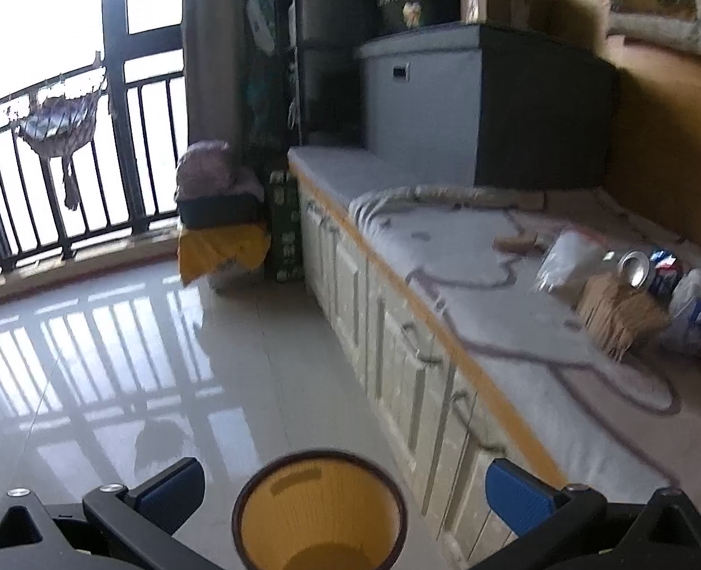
The z-distance from the camera to the yellow wastebasket near 321,517 is 0.67m.
The depth of the tiled floor near 118,380 is 1.19m.
From the viewpoint of this photo, the spot at pixel 305,290 is 1.62m away.
The spot at pixel 20,306 is at a depth of 1.68m.
From where the picture was taken, the spot at pixel 196,191 is about 1.44m away.
Relative to the camera, the spot at pixel 115,373 sits at a depth of 1.22m.
From the camera's viewpoint, the closer of the spot at pixel 23,360 and the spot at pixel 131,295 is the spot at pixel 23,360.
The spot at pixel 124,170 is at a depth of 1.85m.
